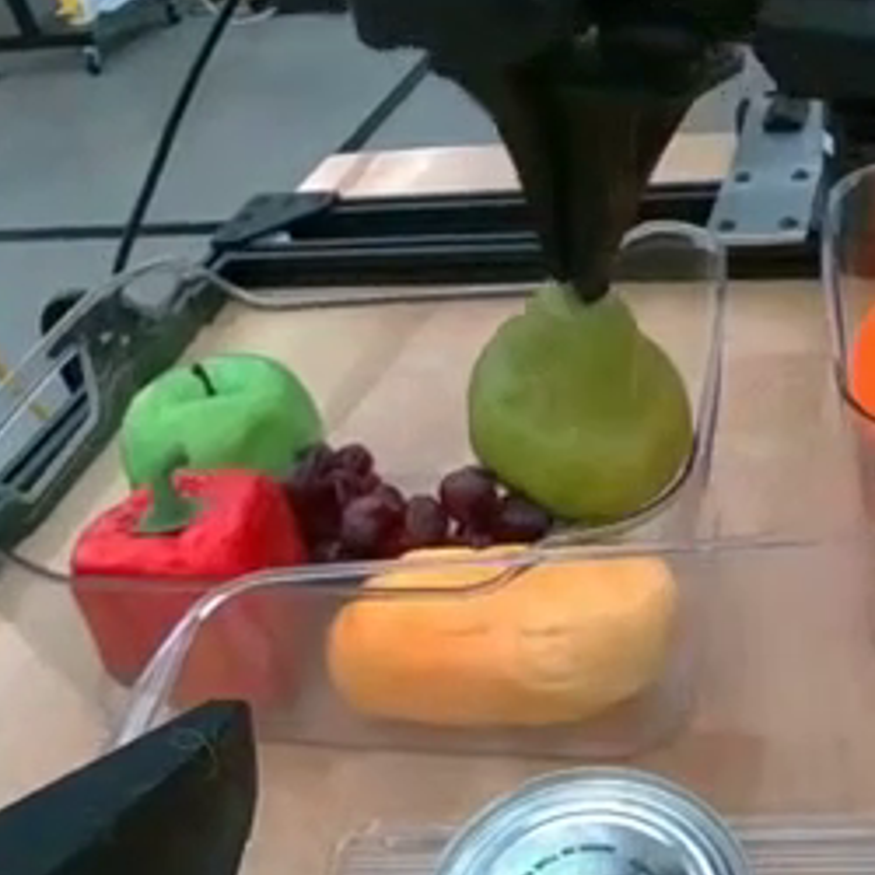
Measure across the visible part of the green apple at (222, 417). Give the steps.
Real size ≈ 7.5 cm
Edges: (121, 427), (316, 408)
Size in pixels = sqrt((316 - 121)^2 + (427 - 408)^2) = 196 px
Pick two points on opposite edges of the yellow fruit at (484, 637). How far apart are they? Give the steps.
Real size ≈ 10.6 cm
Edges: (330, 637), (670, 637)
Size in pixels = 670 - 330 = 340 px
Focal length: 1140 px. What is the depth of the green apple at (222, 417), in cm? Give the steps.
Depth = focal length * real size / size in pixels = 1140 * 7.5 / 196 = 43.6 cm
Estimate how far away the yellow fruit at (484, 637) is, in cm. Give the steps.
Depth = focal length * real size / size in pixels = 1140 * 10.6 / 340 = 35.5 cm
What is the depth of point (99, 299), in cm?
57.5
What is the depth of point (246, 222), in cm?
70.3
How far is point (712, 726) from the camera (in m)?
0.373
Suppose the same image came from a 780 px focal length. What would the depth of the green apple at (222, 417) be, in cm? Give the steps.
Depth = focal length * real size / size in pixels = 780 * 7.5 / 196 = 29.8 cm
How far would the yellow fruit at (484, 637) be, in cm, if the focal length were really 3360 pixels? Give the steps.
Depth = focal length * real size / size in pixels = 3360 * 10.6 / 340 = 104.8 cm
